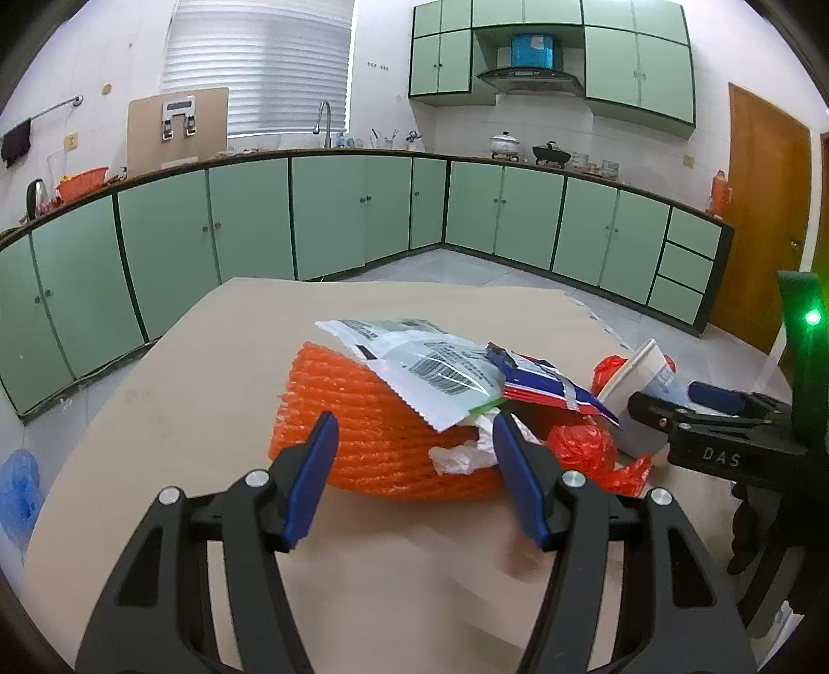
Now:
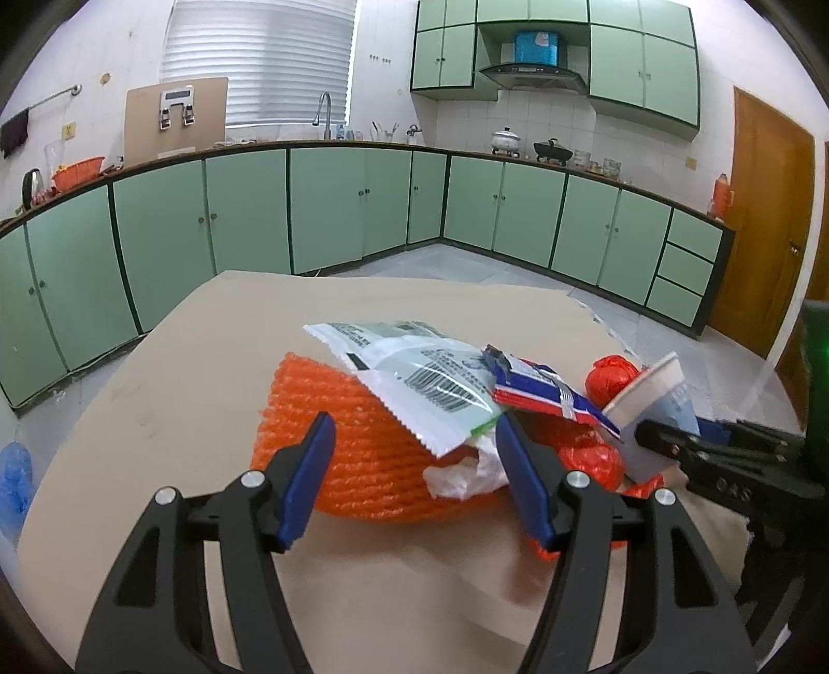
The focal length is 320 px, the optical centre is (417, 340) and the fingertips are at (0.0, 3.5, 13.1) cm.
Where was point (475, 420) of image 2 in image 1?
[474, 402]
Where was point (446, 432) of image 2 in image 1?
[448, 412]
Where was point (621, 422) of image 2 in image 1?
[617, 408]
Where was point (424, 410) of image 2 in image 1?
[427, 394]
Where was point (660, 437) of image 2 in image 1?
[649, 410]
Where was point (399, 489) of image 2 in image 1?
[408, 467]
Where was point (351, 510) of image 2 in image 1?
[364, 485]
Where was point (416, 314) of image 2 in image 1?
[420, 314]
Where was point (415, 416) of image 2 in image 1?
[419, 399]
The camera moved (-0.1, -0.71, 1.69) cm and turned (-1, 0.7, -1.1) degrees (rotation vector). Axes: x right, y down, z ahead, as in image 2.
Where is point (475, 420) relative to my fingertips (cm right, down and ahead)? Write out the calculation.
In image 1: (474, 402)
Lens distortion: small
Corrected for the turn = (474, 402) rotated by (1, -0.7, 1.1) degrees = (469, 397)
Shift in y = 397 − 420 = -23 px
Pixels from centre = 397 − 340 = 57 px
Depth = (focal length × move down − pixels from centre × move ahead) / shift = (320 × (-0.71) − 57 × 1.69) / (-23) = (-227.2 − 96.33) / (-23) = -323.53 / (-23) = 14.1 cm
Right of the camera ≈ 2.7 cm
Down from the camera ≈ 3.6 cm
Offset = (right, down, depth) − fingertips = (2.7, 3.6, 14.1) − (0.0, 3.5, 13.1) = (2.7, 0.1, 1.0) cm
If I closed now, would that point be between the fingertips? maybe
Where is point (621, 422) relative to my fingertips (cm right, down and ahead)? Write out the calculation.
In image 1: (617, 408)
Lens distortion: too large to triangulate
Depth by eye ≈ 17.3 cm
Right of the camera ≈ 13.4 cm
Down from the camera ≈ 5.3 cm
Offset = (right, down, depth) − fingertips = (13.4, 5.3, 17.3) − (0.0, 3.5, 13.1) = (13.4, 1.8, 4.2) cm
If I closed now, would that point be between the fingertips? no
